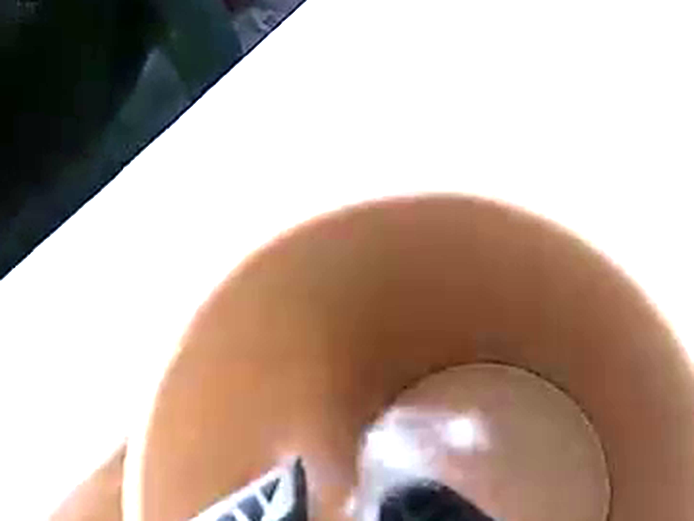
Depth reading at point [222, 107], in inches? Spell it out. twelve inches
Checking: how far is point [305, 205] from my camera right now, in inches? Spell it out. eleven inches
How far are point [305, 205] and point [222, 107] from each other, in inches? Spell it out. two inches
